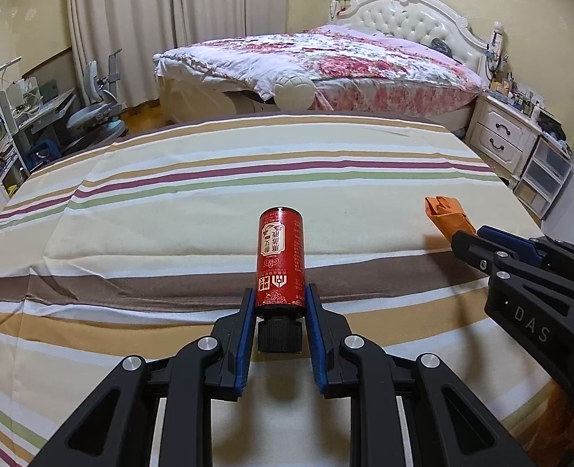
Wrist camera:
> depth of the point at (193, 193)
Say it as you would aloud.
Two hundred thirteen millimetres
> How long would a straight line from the point at (441, 330) to the point at (193, 193) be? Say it as you would aloud.
Two hundred twenty-two millimetres
> I want to know how far the point at (436, 248) is from the point at (403, 133). Say it as you would aloud.
Two hundred four millimetres
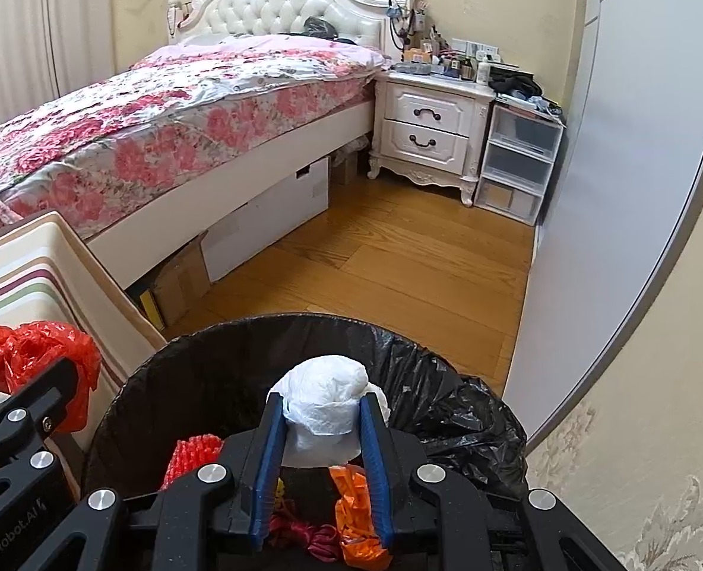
> depth of the point at (191, 372)
Say it as you would aloud.
Two hundred sixty-seven millimetres
> How long would a straight line from the point at (455, 125) to the point at (572, 116) be? Say it as you would aloud.
Five hundred thirty-two millimetres
> I want to know how far the point at (425, 205) is from the point at (590, 277). Say it as you would aloud.
One thousand one hundred ninety-four millimetres
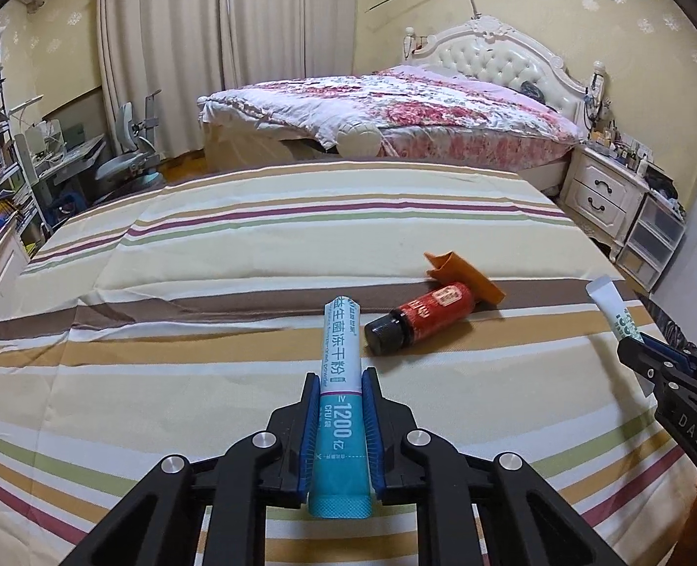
> depth of the point at (382, 564)
Say it as you would aloud.
Eighty-five millimetres
> How long would a straight line from the point at (209, 391) to the point at (382, 564) be? Say it as you would aloud.
One hundred twenty-seven millimetres
> I want to know how far the point at (478, 161) is from the point at (501, 261). Say it as you would aloud.
Eight hundred eighteen millimetres
